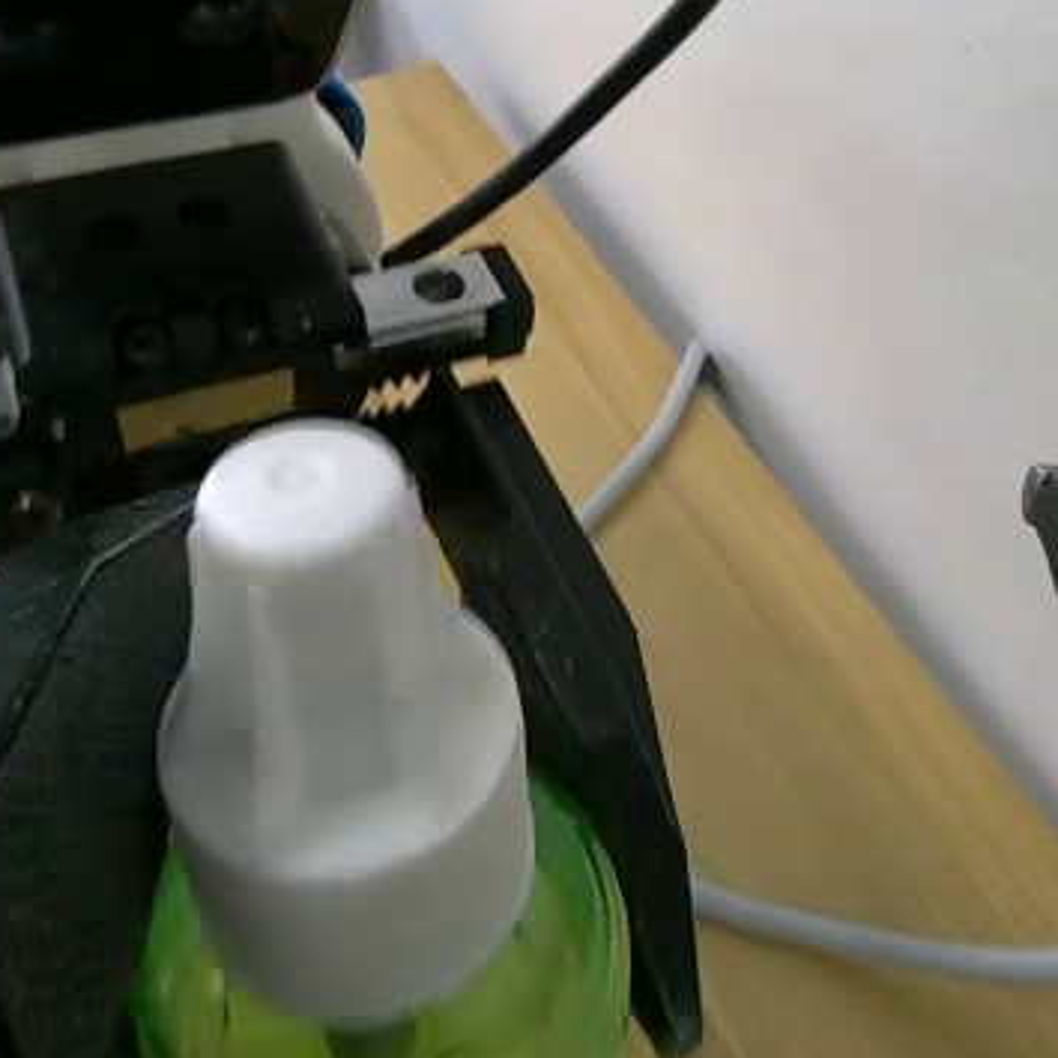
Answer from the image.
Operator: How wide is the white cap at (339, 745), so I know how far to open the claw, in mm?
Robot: 24
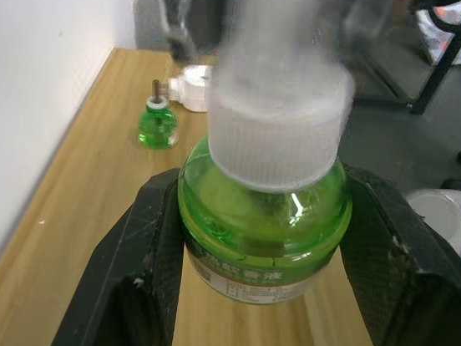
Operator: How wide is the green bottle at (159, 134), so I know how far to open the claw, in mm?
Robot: 35
